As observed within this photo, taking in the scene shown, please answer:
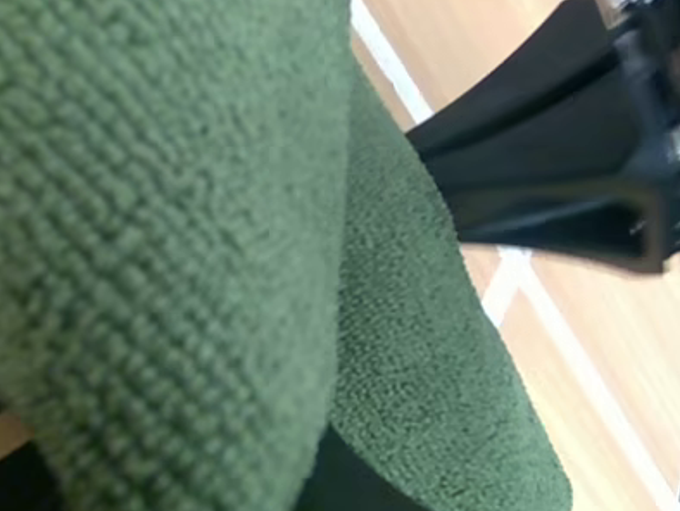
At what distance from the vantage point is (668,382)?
33.3 centimetres

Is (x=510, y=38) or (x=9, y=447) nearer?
(x=9, y=447)

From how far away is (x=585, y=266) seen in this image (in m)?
0.297

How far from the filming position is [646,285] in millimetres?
339

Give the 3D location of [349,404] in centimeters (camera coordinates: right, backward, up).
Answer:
(0.2, -13.8, -3.0)

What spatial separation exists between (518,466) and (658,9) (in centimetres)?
11.0

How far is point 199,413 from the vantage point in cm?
6.4

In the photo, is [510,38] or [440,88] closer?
[440,88]

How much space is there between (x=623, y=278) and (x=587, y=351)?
58mm

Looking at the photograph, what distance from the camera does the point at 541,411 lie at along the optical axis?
0.248 m

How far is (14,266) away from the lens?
63 millimetres

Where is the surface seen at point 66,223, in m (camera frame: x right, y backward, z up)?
(-0.026, -0.062, 0.003)

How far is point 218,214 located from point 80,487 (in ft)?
0.099

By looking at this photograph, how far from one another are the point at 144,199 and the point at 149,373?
0.67 inches

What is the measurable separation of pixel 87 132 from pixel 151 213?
0.033ft

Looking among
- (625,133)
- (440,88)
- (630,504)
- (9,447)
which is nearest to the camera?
(9,447)

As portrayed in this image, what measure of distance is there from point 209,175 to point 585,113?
105 millimetres

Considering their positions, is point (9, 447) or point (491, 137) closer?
point (9, 447)

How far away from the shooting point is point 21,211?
63 mm

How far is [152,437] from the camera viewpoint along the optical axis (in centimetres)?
6.3

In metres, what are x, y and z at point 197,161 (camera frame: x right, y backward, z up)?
(-0.015, -0.069, 0.010)

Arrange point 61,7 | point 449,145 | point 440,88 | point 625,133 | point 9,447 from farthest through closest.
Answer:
point 440,88, point 449,145, point 625,133, point 9,447, point 61,7

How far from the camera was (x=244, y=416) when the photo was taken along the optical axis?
0.067 m
